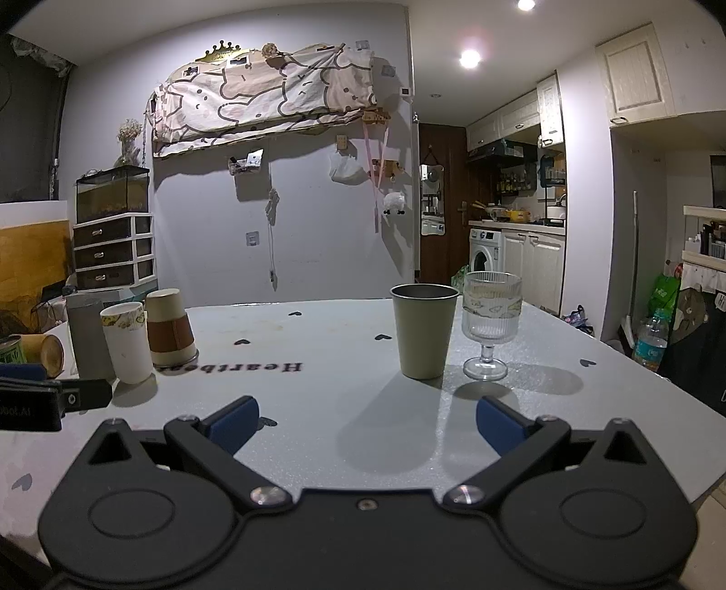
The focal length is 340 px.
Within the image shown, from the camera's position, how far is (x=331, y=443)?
28.8 cm

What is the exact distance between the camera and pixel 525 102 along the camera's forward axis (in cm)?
203.1

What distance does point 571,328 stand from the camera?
22.06 inches

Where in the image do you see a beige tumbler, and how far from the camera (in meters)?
(424, 329), 0.383 meters

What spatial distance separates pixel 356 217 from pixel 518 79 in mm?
1737

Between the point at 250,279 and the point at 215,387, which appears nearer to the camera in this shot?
the point at 215,387

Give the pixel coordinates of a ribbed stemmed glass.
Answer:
(490, 326)

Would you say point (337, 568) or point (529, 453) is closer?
point (337, 568)

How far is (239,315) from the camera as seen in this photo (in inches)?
27.05

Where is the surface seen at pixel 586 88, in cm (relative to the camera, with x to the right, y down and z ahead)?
(121.5, -127.5, 128.7)

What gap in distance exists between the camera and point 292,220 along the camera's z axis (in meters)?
1.31

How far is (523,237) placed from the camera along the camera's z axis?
234.3 cm

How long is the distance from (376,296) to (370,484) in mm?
1201

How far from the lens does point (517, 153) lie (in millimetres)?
2619

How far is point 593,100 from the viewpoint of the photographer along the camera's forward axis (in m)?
1.27

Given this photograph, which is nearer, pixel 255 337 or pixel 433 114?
pixel 255 337

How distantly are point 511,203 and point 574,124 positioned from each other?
1.74 metres

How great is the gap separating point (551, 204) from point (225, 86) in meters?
2.20

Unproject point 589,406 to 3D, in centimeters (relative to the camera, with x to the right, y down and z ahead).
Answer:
(24.5, 10.3, 31.1)
